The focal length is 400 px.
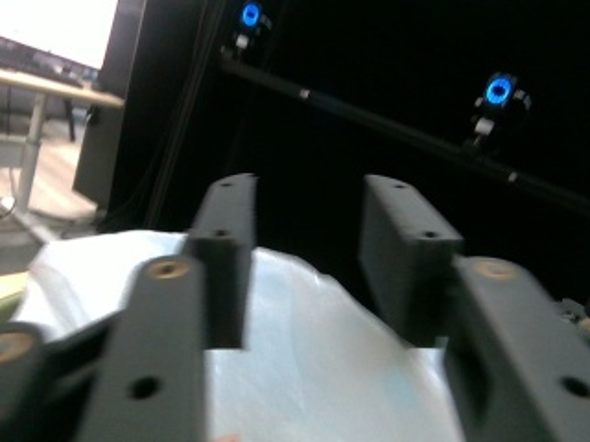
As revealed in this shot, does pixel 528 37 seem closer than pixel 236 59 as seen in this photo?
Yes

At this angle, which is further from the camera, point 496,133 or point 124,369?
point 496,133

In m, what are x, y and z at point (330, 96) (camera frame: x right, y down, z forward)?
(0.127, -0.441, 1.421)

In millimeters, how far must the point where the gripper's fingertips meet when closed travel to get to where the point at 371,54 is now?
1365

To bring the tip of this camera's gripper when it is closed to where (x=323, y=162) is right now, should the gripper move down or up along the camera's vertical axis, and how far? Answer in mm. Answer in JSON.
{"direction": "up", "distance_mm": 202}

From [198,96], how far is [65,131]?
2.685 meters

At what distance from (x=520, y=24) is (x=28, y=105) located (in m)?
3.234

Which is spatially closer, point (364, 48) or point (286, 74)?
point (364, 48)

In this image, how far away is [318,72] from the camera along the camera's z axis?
144.3cm

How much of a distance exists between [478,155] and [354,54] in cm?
54.7

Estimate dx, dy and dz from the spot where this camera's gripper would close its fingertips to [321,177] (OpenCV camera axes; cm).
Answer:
(9.3, -15.0, 132.8)

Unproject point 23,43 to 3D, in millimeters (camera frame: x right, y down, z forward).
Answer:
(-1102, -722, 1580)

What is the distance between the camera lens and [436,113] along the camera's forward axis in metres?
1.230

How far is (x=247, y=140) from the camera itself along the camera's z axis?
1.610 m

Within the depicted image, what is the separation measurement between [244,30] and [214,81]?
0.745 feet

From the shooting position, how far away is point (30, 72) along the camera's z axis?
1506 millimetres

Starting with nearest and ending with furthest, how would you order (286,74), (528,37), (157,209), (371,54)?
(528,37) < (371,54) < (286,74) < (157,209)

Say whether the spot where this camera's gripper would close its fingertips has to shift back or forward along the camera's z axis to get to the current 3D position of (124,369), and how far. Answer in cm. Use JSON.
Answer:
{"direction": "back", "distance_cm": 5.2}

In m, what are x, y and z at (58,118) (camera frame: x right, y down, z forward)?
(-2.034, -0.879, 3.364)

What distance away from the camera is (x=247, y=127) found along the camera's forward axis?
1.605 meters

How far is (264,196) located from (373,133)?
49.9 centimetres

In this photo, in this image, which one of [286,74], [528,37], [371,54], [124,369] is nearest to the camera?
[124,369]

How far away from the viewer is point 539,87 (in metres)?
1.086

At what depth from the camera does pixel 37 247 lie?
176.1 cm

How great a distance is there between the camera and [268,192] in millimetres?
1574

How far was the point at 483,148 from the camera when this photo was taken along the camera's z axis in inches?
44.56

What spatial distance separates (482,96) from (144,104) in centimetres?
126.6
